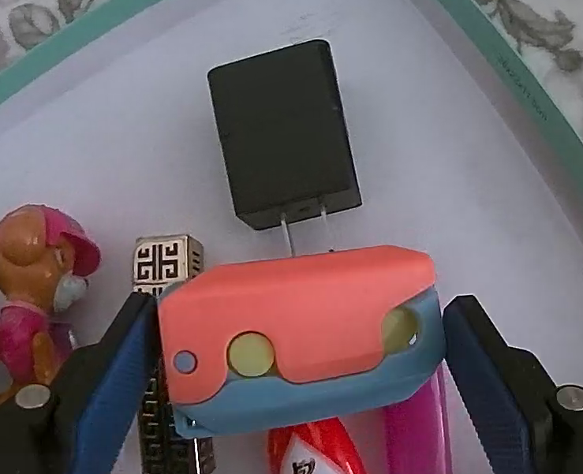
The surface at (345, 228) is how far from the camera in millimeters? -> Estimated at 161 mm.
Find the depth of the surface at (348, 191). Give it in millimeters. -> Roughly 142 mm from the viewpoint.
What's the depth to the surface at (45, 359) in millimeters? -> I'd say 137 mm.
